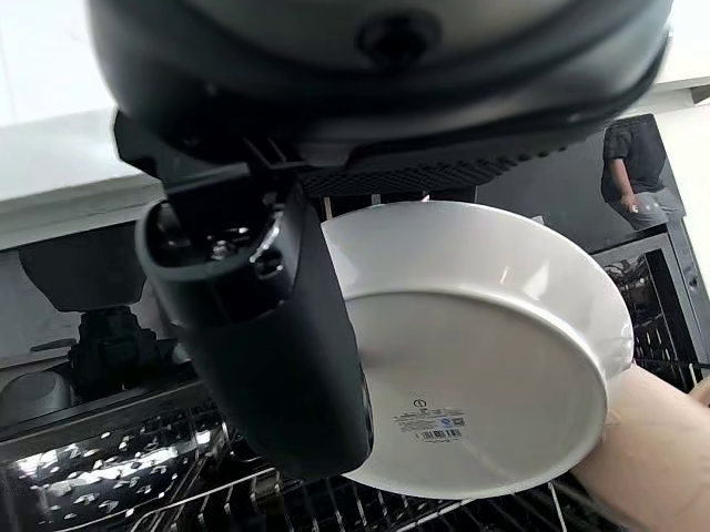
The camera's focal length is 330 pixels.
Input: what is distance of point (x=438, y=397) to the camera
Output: 12.6 centimetres
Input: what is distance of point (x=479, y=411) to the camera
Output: 12.9 centimetres
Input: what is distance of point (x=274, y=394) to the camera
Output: 7.2 centimetres
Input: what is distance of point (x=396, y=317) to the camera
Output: 10.4 centimetres
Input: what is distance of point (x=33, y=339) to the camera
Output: 20.3 centimetres
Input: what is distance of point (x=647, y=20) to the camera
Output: 4.1 centimetres
